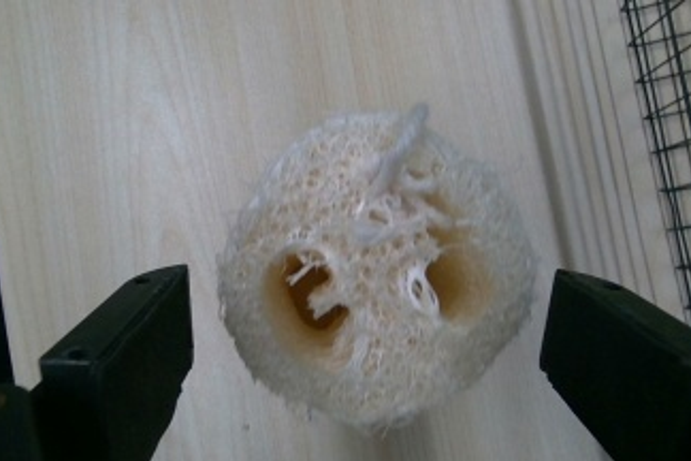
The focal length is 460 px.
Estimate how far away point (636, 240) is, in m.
0.16
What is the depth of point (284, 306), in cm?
9.4
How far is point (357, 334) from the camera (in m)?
0.09
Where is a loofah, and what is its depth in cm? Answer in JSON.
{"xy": [376, 265], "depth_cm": 8.9}
